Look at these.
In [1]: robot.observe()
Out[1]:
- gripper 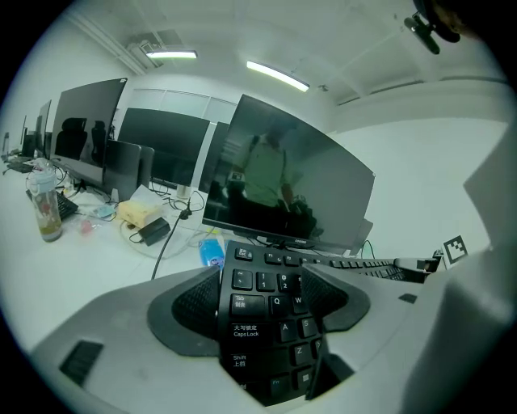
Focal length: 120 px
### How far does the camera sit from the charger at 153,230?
26.9 cm.

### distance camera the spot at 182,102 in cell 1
198.0 cm.

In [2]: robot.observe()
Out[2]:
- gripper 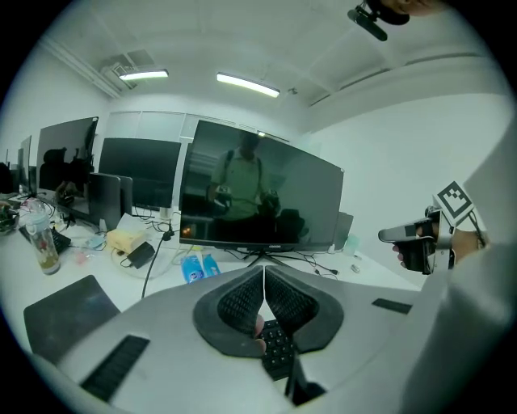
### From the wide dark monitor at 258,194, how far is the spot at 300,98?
399.2 cm.

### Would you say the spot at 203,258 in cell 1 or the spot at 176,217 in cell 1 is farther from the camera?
The spot at 176,217 in cell 1.

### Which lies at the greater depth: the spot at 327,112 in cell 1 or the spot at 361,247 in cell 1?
The spot at 327,112 in cell 1.

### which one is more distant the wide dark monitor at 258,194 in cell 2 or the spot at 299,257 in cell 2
The spot at 299,257 in cell 2.

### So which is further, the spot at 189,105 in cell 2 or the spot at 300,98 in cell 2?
The spot at 300,98 in cell 2.

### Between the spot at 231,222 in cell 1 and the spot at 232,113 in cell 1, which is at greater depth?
The spot at 232,113 in cell 1.

